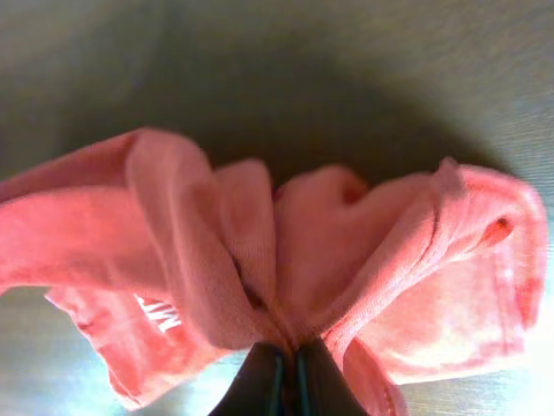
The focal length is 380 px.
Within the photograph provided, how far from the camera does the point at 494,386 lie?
329 mm

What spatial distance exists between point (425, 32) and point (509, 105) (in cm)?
8.6

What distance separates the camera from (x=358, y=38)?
31.0 cm

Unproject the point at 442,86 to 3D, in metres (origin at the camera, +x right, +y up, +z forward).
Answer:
(0.132, 0.097, 0.292)

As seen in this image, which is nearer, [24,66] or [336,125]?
[336,125]

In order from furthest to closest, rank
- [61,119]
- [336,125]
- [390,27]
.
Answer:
[61,119] → [336,125] → [390,27]

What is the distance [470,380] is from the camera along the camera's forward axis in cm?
33.7

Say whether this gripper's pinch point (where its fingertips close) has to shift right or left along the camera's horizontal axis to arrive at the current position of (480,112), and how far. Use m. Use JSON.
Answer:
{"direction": "right", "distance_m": 0.156}

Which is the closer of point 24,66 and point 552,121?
point 552,121

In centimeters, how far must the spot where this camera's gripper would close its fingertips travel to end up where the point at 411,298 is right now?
25.1

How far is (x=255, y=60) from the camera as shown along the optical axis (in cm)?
35.0

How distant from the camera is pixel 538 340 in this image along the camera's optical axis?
1.003 ft

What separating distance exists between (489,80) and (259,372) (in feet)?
0.973

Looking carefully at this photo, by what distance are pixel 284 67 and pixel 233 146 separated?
0.298 ft

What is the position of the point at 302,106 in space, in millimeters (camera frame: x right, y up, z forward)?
(24, 92, 342)

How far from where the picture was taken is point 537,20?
259mm

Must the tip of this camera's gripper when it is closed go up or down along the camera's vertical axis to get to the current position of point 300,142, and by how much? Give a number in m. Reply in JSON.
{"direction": "up", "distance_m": 0.096}

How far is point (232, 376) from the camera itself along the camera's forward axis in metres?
0.443

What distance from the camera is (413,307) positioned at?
12.49 inches

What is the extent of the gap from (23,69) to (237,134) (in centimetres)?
30.9

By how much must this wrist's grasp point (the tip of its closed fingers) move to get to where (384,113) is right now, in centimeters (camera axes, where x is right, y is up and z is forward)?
(8.9, 11.4, 22.0)

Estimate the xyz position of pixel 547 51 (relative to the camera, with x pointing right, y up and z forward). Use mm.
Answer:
(195, 113, 260)

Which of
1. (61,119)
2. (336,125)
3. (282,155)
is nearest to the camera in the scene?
(336,125)

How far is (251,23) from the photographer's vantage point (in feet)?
1.127

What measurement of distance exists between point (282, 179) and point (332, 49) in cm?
12.6

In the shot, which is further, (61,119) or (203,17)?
(61,119)

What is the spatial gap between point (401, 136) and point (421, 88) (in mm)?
42
